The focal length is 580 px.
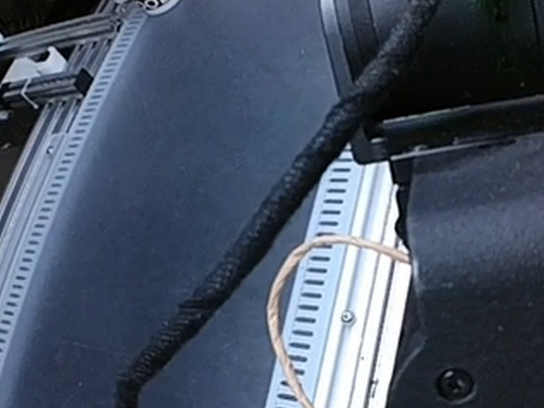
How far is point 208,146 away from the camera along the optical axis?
24.08 inches

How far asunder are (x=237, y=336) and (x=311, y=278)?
80mm

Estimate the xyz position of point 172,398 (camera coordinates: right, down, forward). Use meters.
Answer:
(-0.090, 0.166, 0.484)

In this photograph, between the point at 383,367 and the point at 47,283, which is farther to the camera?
the point at 47,283

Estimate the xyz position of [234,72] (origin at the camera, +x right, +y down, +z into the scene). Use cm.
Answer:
(-4.5, -14.9, 65.4)

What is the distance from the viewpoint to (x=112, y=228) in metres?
0.609

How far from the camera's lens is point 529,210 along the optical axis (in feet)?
0.258

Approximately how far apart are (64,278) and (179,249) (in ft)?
0.492

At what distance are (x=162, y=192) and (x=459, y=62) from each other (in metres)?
0.499

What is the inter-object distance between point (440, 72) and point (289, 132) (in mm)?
444

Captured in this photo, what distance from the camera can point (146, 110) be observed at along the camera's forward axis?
683 mm

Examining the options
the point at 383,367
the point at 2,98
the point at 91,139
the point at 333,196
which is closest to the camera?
the point at 383,367

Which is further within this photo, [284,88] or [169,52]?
[169,52]

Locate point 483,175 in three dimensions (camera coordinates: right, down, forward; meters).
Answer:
(0.035, -0.005, 0.093)

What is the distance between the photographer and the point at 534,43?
0.124 m

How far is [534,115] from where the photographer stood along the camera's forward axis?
131 millimetres

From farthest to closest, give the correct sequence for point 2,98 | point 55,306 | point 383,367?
point 2,98 → point 55,306 → point 383,367

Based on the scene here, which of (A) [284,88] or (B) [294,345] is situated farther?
(A) [284,88]

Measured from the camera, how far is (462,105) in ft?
0.453

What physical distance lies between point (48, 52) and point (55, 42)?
0.029 metres

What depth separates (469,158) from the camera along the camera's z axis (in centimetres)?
10.4

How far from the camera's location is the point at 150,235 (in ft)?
1.911
